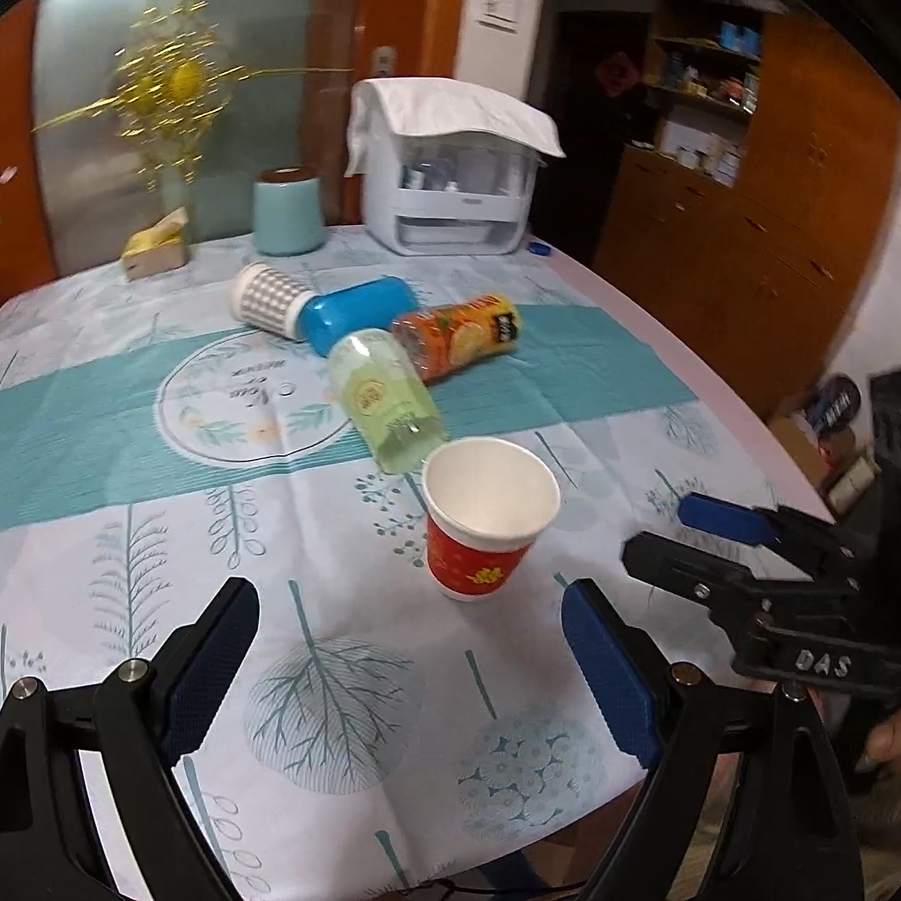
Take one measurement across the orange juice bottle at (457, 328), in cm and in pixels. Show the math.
Real size ≈ 5.9 cm
Edges: (447, 305), (472, 364)
Size in pixels = √((472 − 447)² + (364 − 305)²) = 64 px
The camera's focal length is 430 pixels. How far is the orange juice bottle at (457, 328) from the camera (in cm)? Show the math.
Distance = focal length × real size ÷ size in pixels = 430 × 5.9 ÷ 64 = 39.6 cm
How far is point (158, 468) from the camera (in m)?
0.292
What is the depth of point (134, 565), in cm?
23.5
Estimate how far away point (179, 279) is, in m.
0.521
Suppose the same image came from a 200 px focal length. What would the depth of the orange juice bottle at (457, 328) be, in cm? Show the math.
Distance = focal length × real size ÷ size in pixels = 200 × 5.9 ÷ 64 = 18.4 cm
